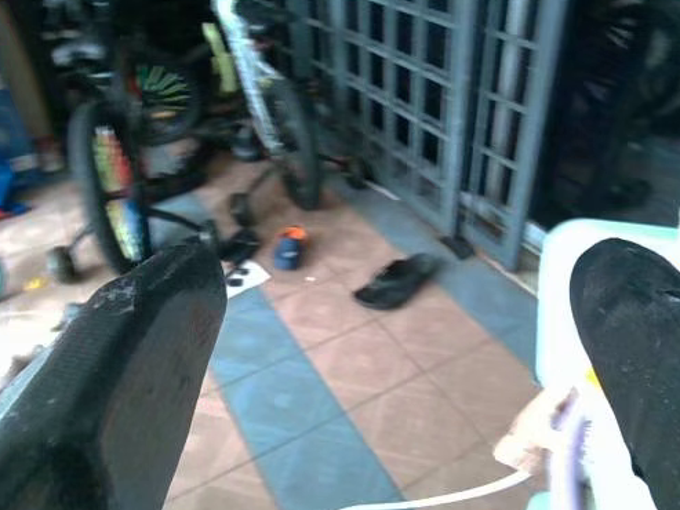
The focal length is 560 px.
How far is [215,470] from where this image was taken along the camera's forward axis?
3.178ft

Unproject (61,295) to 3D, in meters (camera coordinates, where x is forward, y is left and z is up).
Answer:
(1.304, 0.635, -0.093)

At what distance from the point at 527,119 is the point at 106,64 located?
0.926 m

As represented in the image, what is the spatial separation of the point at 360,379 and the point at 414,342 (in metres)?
0.141

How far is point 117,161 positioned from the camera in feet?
4.217

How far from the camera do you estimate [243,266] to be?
4.422 feet

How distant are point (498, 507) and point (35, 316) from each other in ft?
3.381

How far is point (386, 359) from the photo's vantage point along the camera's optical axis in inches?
44.10

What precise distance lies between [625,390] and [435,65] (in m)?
1.246

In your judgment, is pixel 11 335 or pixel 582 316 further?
pixel 11 335

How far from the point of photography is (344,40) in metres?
1.473

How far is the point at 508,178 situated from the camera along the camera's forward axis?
1190mm

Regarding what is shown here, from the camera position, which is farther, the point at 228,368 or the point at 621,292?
the point at 228,368

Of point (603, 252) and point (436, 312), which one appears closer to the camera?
point (603, 252)

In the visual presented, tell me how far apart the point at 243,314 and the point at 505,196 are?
0.635 metres

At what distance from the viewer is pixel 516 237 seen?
1.196 metres

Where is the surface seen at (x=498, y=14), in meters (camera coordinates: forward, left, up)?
(1.046, -0.307, 0.465)

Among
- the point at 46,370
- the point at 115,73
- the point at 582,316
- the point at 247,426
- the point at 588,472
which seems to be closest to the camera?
the point at 46,370

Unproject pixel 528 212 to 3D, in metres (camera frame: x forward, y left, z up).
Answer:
(1.157, -0.401, 0.089)

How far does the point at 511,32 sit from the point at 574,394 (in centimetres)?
88.5

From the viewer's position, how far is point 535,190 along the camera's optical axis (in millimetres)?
1141

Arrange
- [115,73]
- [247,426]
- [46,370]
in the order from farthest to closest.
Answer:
[115,73] > [247,426] > [46,370]

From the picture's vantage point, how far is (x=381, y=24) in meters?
1.353
